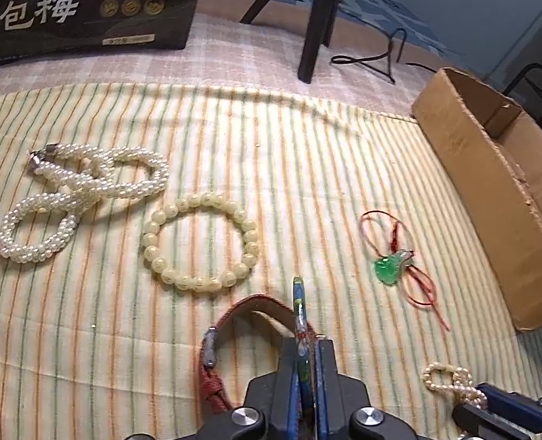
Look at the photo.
How far away does the spot at pixel (304, 358) sit from the point where this was shot?
A) 222 millimetres
B) 67 millimetres
C) 149 millimetres
D) 100 millimetres
=> D)
The spot at pixel (27, 352) — depth?
A) 16 millimetres
B) 60 millimetres
C) 31 millimetres
D) 117 millimetres
=> D)
Give me the range from the camera to the spot at pixel (538, 316).
A) 183 millimetres
B) 282 millimetres
=> A)
What distance is the spot at pixel (365, 322) from the camera at?
A) 174 millimetres
B) 536 millimetres
C) 305 millimetres
=> A)
checking depth order, the spot at pixel (256, 384) or the spot at pixel (19, 176) nearer the camera?
A) the spot at pixel (256, 384)
B) the spot at pixel (19, 176)
=> A)
